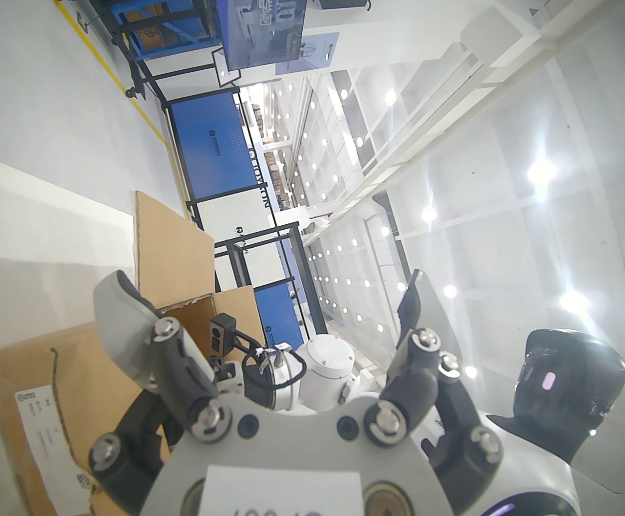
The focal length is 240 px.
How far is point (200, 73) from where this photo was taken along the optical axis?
2812mm

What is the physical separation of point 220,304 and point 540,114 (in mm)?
4836

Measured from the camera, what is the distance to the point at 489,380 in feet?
13.781

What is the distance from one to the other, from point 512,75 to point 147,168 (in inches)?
197.17

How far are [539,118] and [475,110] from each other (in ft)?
3.324

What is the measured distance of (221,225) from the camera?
10.139 feet

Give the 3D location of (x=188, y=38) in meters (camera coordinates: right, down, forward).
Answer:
(-1.124, -2.282, 2.229)

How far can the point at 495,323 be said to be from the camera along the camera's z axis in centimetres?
408.8

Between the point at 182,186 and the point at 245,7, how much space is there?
2.009 m

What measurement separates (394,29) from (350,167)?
3.149m

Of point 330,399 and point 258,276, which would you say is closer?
point 330,399

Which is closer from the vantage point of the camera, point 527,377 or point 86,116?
point 527,377

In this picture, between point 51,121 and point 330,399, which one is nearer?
point 330,399

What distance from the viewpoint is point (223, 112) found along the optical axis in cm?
315.6

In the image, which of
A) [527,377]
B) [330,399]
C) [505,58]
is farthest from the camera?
[505,58]

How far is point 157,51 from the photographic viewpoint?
227.9 centimetres

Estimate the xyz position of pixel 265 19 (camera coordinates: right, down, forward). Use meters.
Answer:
(-0.302, -2.229, 2.014)

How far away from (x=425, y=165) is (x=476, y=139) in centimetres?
98.7

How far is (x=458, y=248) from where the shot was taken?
14.558ft

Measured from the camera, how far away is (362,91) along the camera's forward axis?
187.24 inches

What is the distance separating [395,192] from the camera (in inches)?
215.75

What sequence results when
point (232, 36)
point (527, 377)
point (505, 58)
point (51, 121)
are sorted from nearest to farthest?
point (527, 377) < point (51, 121) < point (232, 36) < point (505, 58)

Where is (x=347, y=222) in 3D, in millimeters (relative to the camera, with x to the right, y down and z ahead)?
(1439, -1165, 6913)
